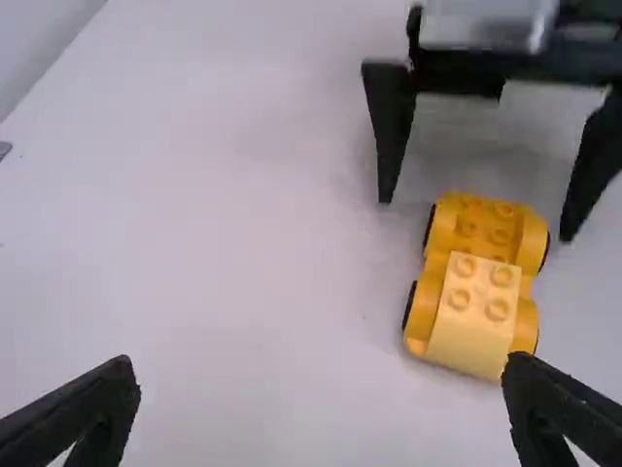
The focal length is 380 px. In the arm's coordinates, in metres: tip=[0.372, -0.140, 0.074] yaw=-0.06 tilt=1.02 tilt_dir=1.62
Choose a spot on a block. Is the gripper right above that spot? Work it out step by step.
Block: at (476, 311)
Going straight down, the gripper lands at: (360, 420)
Error right in the image ≈ 0.057 m
Error up in the image ≈ 0.038 m
Image right, in the arm's axes = (cos(yaw), sin(yaw)) = (cos(-0.06), sin(-0.06)) = (0.998, -0.060)
Image up, in the arm's axes = (-sin(yaw), cos(yaw)) = (0.060, 0.998)
Move = error right · image right + error up · image up = 0.057 · (0.998, -0.060) + 0.038 · (0.060, 0.998) = (0.059, 0.035) m
Target = tip + move = (0.372, -0.140) + (0.059, 0.035) = (0.431, -0.105) m
Length of the move = √(0.059² + 0.035²) = 0.069 m
Lined up (within 0.02 m)? 0.069 ≥ 0.02, so no
